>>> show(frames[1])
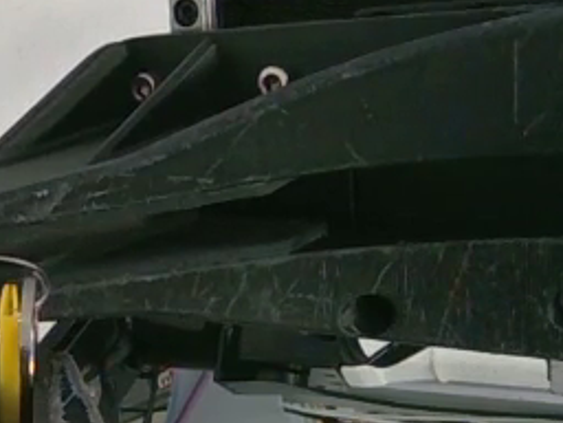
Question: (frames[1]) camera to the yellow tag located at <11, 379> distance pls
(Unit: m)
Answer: 0.12

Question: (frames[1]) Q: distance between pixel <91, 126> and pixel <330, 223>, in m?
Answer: 0.05

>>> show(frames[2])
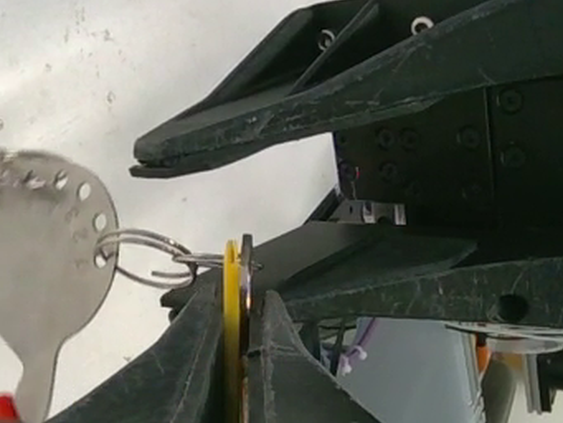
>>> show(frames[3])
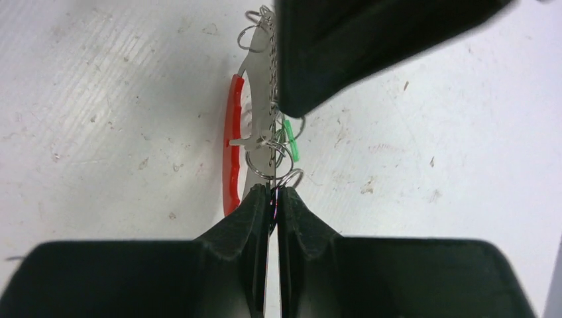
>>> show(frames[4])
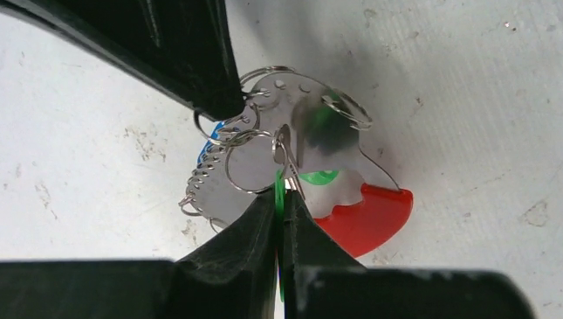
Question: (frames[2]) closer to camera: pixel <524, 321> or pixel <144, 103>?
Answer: pixel <524, 321>

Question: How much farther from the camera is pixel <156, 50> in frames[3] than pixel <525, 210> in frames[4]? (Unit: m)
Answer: 0.06

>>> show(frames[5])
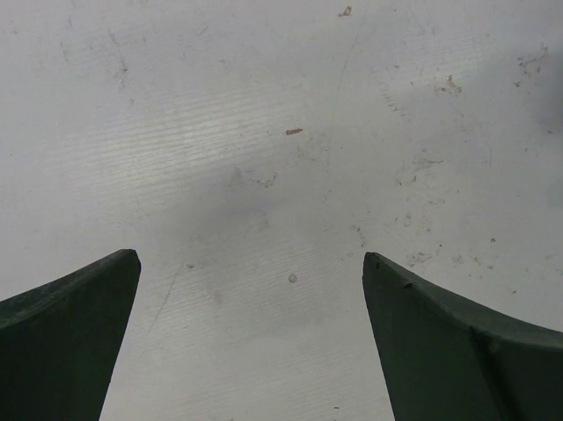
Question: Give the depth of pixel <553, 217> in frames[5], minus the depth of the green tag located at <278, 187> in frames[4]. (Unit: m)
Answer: 0.18

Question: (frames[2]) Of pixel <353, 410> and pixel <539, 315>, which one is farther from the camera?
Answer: pixel <539, 315>

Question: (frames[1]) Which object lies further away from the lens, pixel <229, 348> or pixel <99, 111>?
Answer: pixel <229, 348>

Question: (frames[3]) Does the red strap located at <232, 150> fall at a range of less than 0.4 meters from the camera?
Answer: yes

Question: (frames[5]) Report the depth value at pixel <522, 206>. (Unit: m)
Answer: 0.32

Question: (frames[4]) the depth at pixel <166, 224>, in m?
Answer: 0.28

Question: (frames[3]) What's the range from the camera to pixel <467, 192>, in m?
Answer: 0.35

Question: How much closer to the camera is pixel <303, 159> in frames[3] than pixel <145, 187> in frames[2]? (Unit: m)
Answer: 0.16

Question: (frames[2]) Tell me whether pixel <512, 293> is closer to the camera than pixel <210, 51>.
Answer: yes

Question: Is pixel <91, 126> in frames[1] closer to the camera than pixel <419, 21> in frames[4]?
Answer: no

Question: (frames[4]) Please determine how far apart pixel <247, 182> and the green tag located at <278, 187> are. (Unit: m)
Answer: 0.02

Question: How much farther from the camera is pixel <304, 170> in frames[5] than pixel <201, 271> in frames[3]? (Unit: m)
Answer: 0.24

